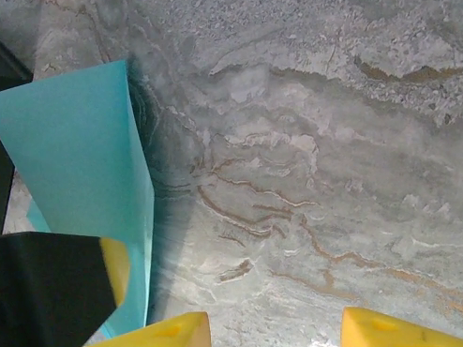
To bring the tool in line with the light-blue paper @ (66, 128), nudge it left.
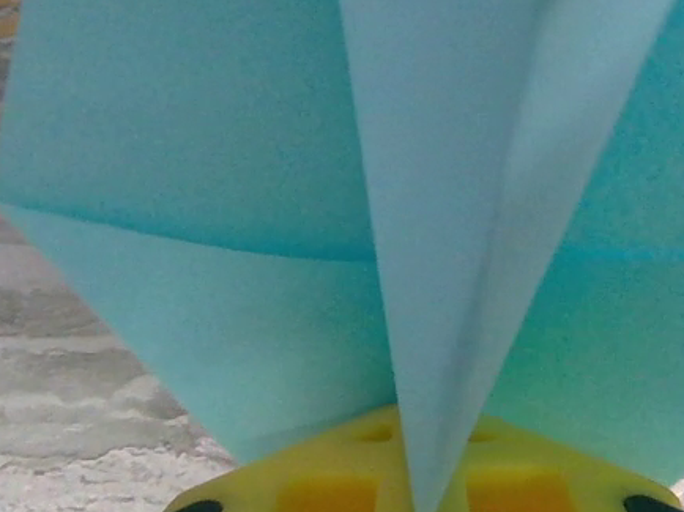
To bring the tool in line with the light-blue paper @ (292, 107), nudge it left.
